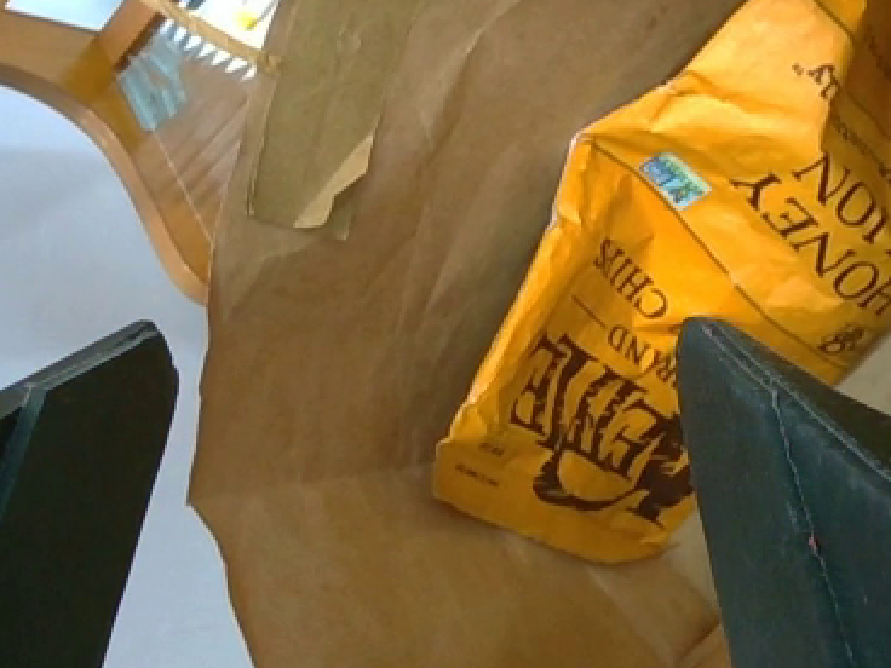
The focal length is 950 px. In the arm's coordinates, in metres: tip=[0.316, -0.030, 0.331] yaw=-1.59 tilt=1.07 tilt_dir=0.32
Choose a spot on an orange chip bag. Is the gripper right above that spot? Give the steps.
Orange chip bag: pixel (790, 187)
Going straight down, the gripper lands at: (789, 327)
Error right in the image ~ 0.010 m
Error up in the image ~ 0.049 m
Image right, in the arm's axes = (cos(yaw), sin(yaw)) = (cos(-1.59), sin(-1.59)) = (-0.019, -1.000)
Image up, in the arm's axes = (-sin(yaw), cos(yaw)) = (1.000, -0.019)
Move = error right * image right + error up * image up = 0.010 * (-0.019, -1.000) + 0.049 * (1.000, -0.019) = (0.049, -0.011) m
Target = tip + move = (0.316, -0.030) + (0.049, -0.011) = (0.365, -0.041) m
Distance to move = sqrt(0.049**2 + (-0.011)**2) = 0.050 m
Lined up (within 0.02 m)? 0.050 >= 0.02, so no
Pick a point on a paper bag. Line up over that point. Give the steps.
Paper bag: pixel (437, 652)
Going straight down, the gripper lands at: (789, 327)
Error right in the image ~ -0.083 m
Error up in the image ~ -0.099 m
Image right, in the arm's axes = (cos(yaw), sin(yaw)) = (cos(-1.59), sin(-1.59)) = (-0.019, -1.000)
Image up, in the arm's axes = (-sin(yaw), cos(yaw)) = (1.000, -0.019)
Move = error right * image right + error up * image up = -0.083 * (-0.019, -1.000) + (-0.099) * (1.000, -0.019) = (-0.097, 0.085) m
Target = tip + move = (0.316, -0.030) + (-0.097, 0.085) = (0.219, 0.055) m
Distance to move = sqrt((-0.097)**2 + 0.085**2) = 0.129 m
Lined up already (within 0.02 m)? 0.129 >= 0.02, so no
